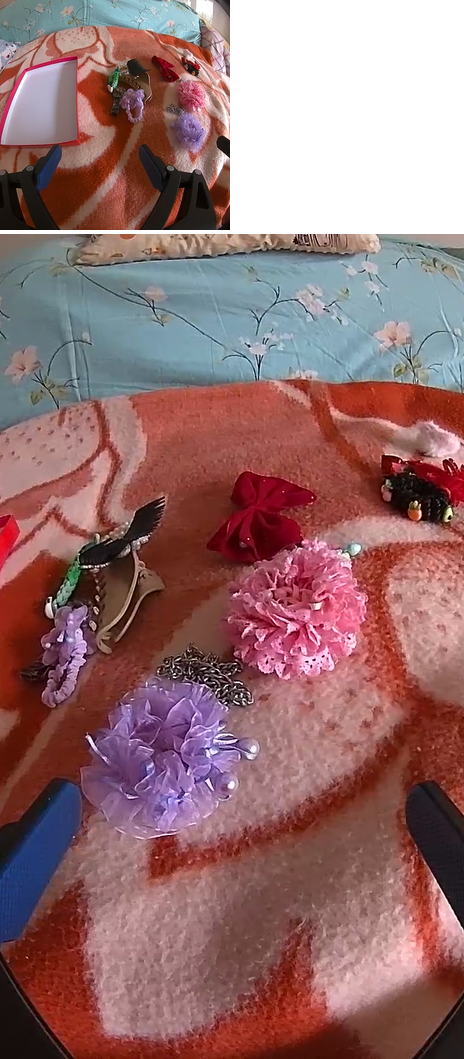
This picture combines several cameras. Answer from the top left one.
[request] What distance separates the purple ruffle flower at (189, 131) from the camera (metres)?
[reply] 0.160 metres
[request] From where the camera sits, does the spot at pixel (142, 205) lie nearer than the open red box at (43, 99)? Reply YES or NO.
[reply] YES
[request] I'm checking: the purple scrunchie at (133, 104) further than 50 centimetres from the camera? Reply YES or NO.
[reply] NO
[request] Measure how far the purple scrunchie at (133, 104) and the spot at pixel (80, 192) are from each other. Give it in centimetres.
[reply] 20.0 centimetres
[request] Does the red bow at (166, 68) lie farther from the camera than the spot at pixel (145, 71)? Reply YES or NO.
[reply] YES
